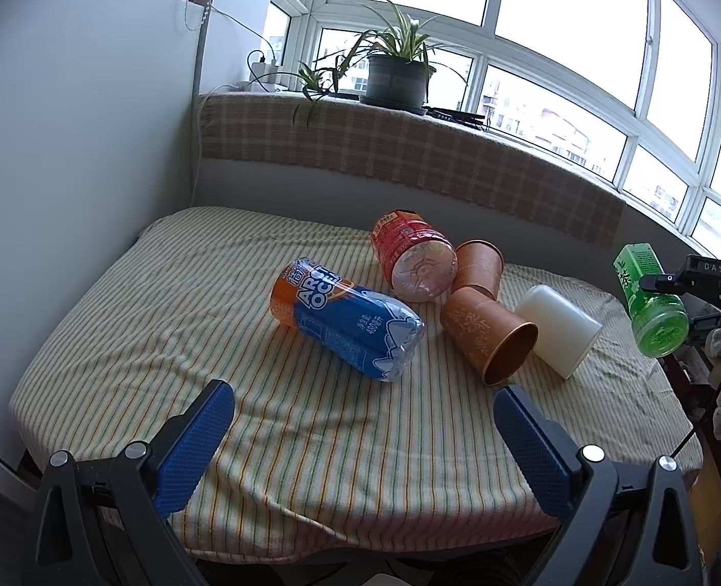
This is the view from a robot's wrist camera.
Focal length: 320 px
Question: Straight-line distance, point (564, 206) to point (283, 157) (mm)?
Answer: 569

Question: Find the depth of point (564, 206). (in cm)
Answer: 53.5

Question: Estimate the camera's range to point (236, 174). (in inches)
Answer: 21.9

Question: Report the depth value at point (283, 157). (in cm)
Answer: 53.6

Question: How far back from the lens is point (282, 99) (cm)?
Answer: 47.4

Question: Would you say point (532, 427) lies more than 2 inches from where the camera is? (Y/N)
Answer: Y.

